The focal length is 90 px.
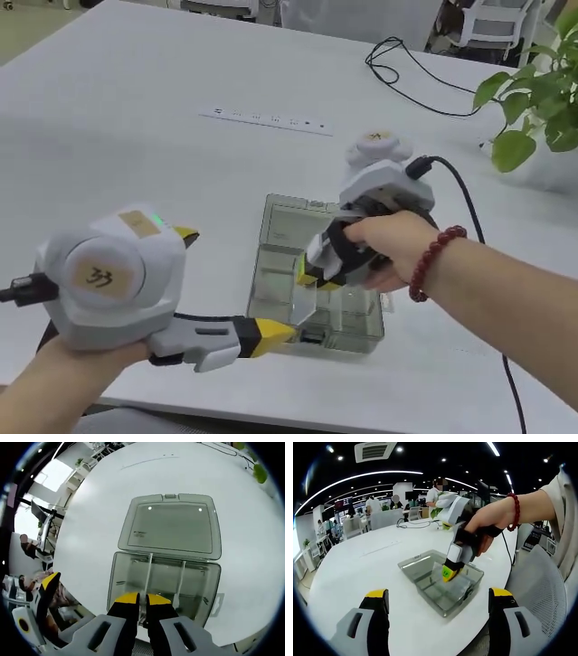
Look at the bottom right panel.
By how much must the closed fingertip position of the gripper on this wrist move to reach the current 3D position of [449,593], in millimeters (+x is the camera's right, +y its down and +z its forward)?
(28, 62, 115)

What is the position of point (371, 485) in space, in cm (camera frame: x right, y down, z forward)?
(-383.2, -364.6, 352.6)

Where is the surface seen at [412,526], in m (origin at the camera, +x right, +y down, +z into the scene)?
(-0.246, -0.211, 0.880)

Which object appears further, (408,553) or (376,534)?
(376,534)

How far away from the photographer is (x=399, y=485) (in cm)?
432.7

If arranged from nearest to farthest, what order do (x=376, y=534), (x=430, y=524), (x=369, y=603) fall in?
(x=369, y=603), (x=376, y=534), (x=430, y=524)

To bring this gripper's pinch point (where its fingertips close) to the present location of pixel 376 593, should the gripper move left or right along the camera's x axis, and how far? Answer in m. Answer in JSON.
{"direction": "left", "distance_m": 0.070}

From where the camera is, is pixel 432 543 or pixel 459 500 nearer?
pixel 459 500

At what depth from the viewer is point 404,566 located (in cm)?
29.3

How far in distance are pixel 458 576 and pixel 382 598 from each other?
251 millimetres

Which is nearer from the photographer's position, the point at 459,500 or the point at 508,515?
the point at 508,515

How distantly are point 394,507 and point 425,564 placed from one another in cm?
400.8

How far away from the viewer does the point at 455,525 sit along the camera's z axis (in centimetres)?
16.5

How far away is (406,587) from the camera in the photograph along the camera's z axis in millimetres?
249

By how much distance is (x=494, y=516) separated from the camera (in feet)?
0.423

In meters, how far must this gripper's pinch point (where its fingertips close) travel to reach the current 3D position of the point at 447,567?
0.067

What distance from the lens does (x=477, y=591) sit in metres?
0.228

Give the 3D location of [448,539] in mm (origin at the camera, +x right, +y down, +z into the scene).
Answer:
(66, -56, 571)

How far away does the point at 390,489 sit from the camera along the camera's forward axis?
4.508 metres

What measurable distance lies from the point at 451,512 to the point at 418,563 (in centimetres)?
20.8

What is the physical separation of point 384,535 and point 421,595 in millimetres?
630

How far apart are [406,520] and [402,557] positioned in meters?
2.748

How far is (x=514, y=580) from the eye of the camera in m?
0.228

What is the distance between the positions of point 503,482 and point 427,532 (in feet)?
18.453

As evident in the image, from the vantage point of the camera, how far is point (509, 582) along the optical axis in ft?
0.770

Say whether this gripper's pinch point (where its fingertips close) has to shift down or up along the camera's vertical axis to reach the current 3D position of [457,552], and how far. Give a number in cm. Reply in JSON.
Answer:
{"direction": "up", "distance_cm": 5.2}

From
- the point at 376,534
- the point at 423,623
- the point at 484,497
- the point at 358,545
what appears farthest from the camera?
the point at 484,497
